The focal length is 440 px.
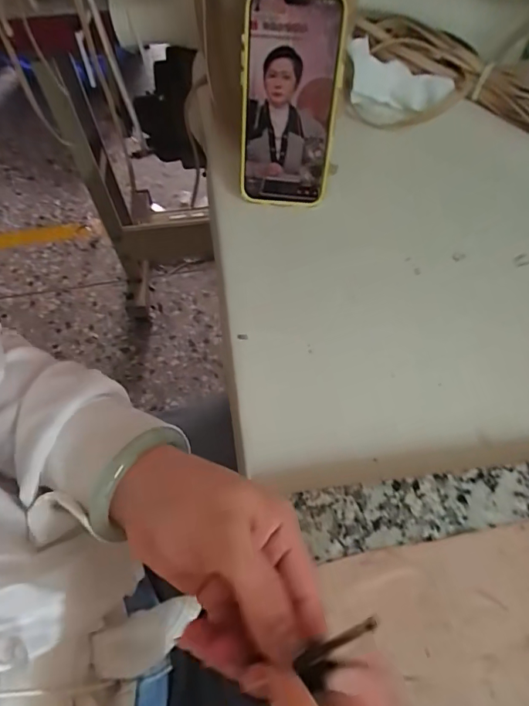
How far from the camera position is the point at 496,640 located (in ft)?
0.807

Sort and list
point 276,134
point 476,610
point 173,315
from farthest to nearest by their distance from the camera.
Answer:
1. point 173,315
2. point 276,134
3. point 476,610

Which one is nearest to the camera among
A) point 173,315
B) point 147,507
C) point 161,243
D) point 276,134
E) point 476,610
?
point 147,507

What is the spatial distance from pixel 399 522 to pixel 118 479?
170 millimetres

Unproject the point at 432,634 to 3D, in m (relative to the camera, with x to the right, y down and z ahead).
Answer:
(0.093, 0.156, 0.248)

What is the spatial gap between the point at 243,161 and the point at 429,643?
0.381 m

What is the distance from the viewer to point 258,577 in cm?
19.1

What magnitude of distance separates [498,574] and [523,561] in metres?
0.017

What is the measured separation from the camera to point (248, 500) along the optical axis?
0.218 meters

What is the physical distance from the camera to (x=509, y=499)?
28.0cm

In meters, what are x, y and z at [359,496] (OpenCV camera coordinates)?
(0.060, 0.091, 0.284)

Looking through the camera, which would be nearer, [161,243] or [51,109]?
[51,109]

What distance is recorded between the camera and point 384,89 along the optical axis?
17.55 inches

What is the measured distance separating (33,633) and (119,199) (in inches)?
40.29

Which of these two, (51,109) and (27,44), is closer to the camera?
(27,44)

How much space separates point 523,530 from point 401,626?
0.309 ft

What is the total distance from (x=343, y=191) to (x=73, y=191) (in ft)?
4.521

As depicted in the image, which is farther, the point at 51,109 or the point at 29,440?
the point at 51,109

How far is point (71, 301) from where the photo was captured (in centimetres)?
127.7

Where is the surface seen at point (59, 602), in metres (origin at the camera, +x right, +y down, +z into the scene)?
(-0.106, 0.128, 0.230)

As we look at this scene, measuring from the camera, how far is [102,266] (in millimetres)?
1342

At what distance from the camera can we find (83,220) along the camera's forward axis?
142.4 cm

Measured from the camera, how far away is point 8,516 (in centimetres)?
25.8
